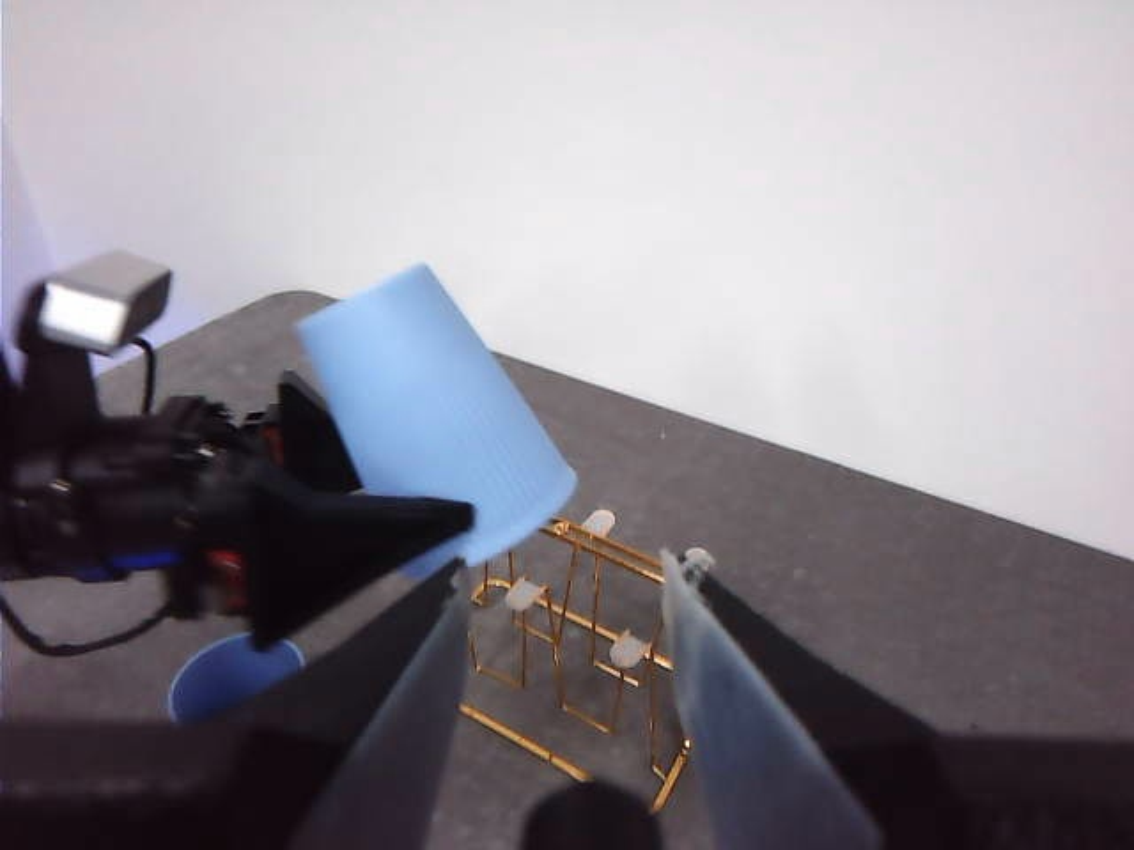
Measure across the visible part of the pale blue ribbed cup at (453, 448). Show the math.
Real size ~ 12.4 cm
Edge pixels: (372, 287), (504, 550)
Size in the image = sqrt((504 - 372)**2 + (550 - 287)**2) = 294 px
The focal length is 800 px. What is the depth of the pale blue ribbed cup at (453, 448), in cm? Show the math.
Depth = focal length * real size / size in the image = 800 * 12.4 / 294 = 33.7 cm
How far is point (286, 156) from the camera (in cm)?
105.7
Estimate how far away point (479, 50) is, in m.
0.866
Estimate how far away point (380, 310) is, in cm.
33.5
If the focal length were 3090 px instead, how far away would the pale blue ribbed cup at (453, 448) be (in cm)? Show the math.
Depth = focal length * real size / size in the image = 3090 * 12.4 / 294 = 130.3 cm
